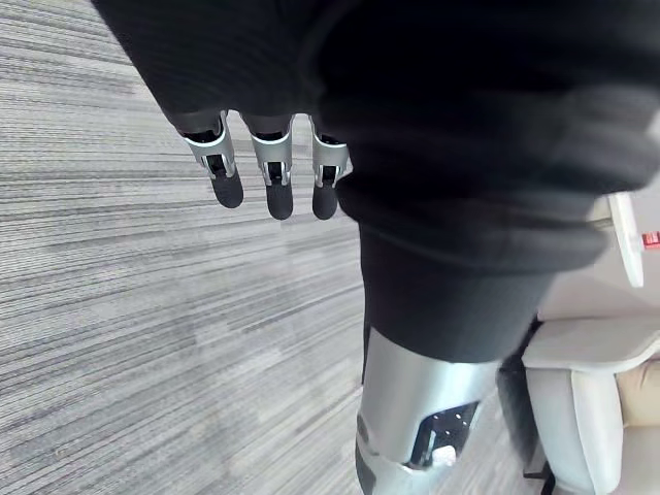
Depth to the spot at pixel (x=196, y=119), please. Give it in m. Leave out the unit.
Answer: 0.098
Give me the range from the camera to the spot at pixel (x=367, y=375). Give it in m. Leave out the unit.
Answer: 0.090
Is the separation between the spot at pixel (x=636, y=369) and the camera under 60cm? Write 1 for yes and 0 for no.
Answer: 0
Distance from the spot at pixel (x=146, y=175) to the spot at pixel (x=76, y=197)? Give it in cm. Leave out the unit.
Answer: 11.1
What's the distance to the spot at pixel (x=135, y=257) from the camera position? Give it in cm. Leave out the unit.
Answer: 52.8
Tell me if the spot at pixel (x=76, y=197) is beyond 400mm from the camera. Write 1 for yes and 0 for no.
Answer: 1
